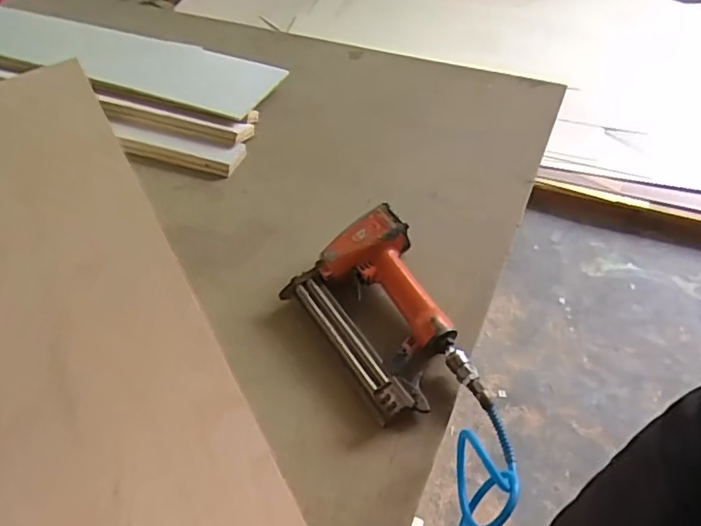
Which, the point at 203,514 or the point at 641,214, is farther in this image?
the point at 641,214

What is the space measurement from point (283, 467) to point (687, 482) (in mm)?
355

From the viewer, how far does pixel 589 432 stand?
1.323 m

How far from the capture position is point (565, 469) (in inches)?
49.41

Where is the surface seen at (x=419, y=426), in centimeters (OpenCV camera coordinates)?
(7.2, 17.0, 57.3)

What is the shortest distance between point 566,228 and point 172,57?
4.107 feet

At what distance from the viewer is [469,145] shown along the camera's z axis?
0.860 metres

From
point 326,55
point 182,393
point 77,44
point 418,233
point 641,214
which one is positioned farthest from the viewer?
point 641,214

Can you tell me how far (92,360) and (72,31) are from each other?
0.907m

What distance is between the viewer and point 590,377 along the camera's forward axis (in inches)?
55.78

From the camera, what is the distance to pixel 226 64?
1027 millimetres

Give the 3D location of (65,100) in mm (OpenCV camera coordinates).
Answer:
(-348, -198, 676)

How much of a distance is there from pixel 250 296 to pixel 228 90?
1.782 feet

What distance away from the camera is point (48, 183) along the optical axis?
24.61 inches

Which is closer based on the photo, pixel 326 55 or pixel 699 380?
pixel 326 55

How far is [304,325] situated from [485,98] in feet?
1.703

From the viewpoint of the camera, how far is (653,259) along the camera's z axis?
5.284 ft

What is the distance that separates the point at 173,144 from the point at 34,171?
0.874 ft

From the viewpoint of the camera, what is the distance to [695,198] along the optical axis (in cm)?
169.2

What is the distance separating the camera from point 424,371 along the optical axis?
0.624 metres

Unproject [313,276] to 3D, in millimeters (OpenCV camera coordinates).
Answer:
(-45, 17, 669)

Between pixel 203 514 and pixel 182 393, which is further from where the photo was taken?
pixel 182 393

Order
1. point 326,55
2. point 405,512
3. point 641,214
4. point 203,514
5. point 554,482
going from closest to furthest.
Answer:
point 203,514, point 405,512, point 326,55, point 554,482, point 641,214
